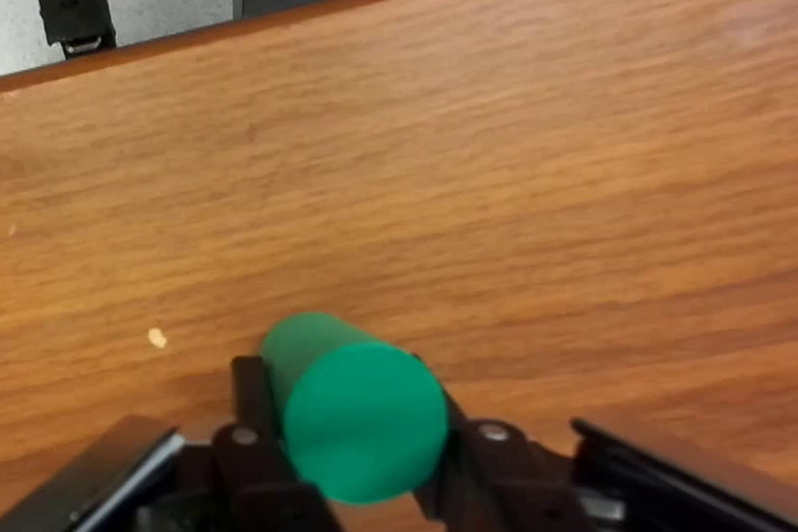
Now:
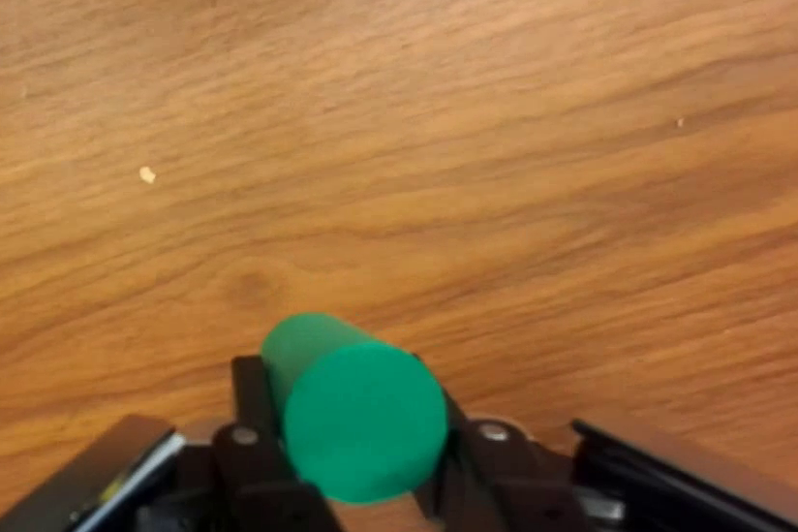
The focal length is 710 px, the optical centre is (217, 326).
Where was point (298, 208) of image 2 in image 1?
hidden
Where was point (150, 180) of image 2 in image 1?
[162, 345]
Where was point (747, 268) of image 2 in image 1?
out of view
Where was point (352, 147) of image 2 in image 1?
[409, 323]
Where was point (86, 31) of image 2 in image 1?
[94, 162]
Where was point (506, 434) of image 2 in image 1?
on the gripper
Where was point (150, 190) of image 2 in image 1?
[162, 357]
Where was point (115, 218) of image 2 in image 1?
[117, 387]
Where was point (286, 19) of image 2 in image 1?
[340, 166]
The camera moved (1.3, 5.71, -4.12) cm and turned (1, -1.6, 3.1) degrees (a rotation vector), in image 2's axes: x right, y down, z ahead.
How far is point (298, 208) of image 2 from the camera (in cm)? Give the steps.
Same point in image 1: hidden, so can't triangulate
Estimated depth ≈ 23.1 cm
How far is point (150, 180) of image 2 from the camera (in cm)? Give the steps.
Same point in image 1: (162, 345)
Lens distortion: small
Without the rotation = (162, 345) rotated by (-1, 1.6, -3.1) degrees = (183, 360)
Shift in y = 360 - 180 = 180 px
Pixels from centre = 360 - 326 = 34 px
Depth = (focal length · move down - pixels from centre · move ahead) / shift = (710 · 5.71 - 34 · (-4.12)) / 180 = (4054.1 - (-140.08)) / 180 = 4194.18 / 180 = 23.3 cm
